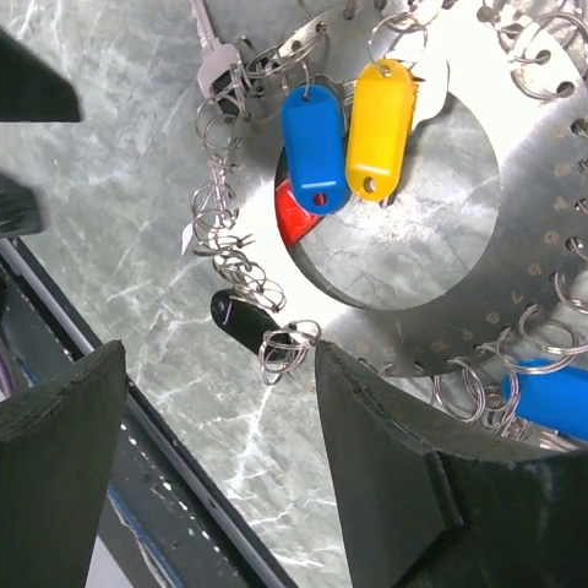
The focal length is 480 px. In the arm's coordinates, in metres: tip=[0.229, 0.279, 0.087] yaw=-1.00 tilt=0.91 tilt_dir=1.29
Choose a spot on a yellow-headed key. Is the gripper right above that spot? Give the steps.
Yellow-headed key: at (386, 91)
Where the gripper would land: (338, 304)
Gap right in the picture ≈ 0.021 m
Gap up in the picture ≈ 0.081 m
Picture right, in the arm's axes = (cos(yaw), sin(yaw)) = (cos(-1.00), sin(-1.00)) = (0.540, -0.841)
Picture up, in the arm's axes = (-sin(yaw), cos(yaw)) = (0.841, 0.540)
Move = gap right · picture right + gap up · picture up = 0.021 · (0.540, -0.841) + 0.081 · (0.841, 0.540) = (0.079, 0.026) m
Goal = tip + move = (0.229, 0.279) + (0.079, 0.026) = (0.308, 0.305) m
Length of the move = √(0.079² + 0.026²) = 0.083 m
Lined up (within 0.02 m)? 0.083 ≥ 0.02, so no
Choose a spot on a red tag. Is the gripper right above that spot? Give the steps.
Red tag: at (295, 223)
Where the gripper would land: (338, 304)
Gap right in the picture ≈ -0.019 m
Gap up in the picture ≈ 0.033 m
Picture right, in the arm's axes = (cos(yaw), sin(yaw)) = (cos(-1.00), sin(-1.00)) = (0.540, -0.841)
Picture up, in the arm's axes = (-sin(yaw), cos(yaw)) = (0.841, 0.540)
Move = gap right · picture right + gap up · picture up = -0.019 · (0.540, -0.841) + 0.033 · (0.841, 0.540) = (0.017, 0.034) m
Goal = tip + move = (0.229, 0.279) + (0.017, 0.034) = (0.246, 0.313) m
Length of the move = √(0.017² + 0.034²) = 0.038 m
Lined up (within 0.02 m)? 0.038 ≥ 0.02, so no
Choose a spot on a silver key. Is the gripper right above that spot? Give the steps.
Silver key: at (219, 55)
Where the gripper would land: (338, 304)
Gap right in the picture ≈ -0.062 m
Gap up in the picture ≈ 0.105 m
Picture right, in the arm's axes = (cos(yaw), sin(yaw)) = (cos(-1.00), sin(-1.00)) = (0.540, -0.841)
Picture up, in the arm's axes = (-sin(yaw), cos(yaw)) = (0.841, 0.540)
Move = gap right · picture right + gap up · picture up = -0.062 · (0.540, -0.841) + 0.105 · (0.841, 0.540) = (0.055, 0.109) m
Goal = tip + move = (0.229, 0.279) + (0.055, 0.109) = (0.284, 0.388) m
Length of the move = √(0.055² + 0.109²) = 0.122 m
Lined up (within 0.02 m)? 0.122 ≥ 0.02, so no
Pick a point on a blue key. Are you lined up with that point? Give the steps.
Blue key: at (312, 119)
Where the gripper would land: (338, 304)
Gap right in the picture ≈ -0.007 m
Gap up in the picture ≈ 0.074 m
Picture right, in the arm's axes = (cos(yaw), sin(yaw)) = (cos(-1.00), sin(-1.00)) = (0.540, -0.841)
Picture up, in the arm's axes = (-sin(yaw), cos(yaw)) = (0.841, 0.540)
Move = gap right · picture right + gap up · picture up = -0.007 · (0.540, -0.841) + 0.074 · (0.841, 0.540) = (0.058, 0.046) m
Goal = tip + move = (0.229, 0.279) + (0.058, 0.046) = (0.287, 0.325) m
Length of the move = √(0.058² + 0.046²) = 0.074 m
Lined up (within 0.02 m)? 0.074 ≥ 0.02, so no
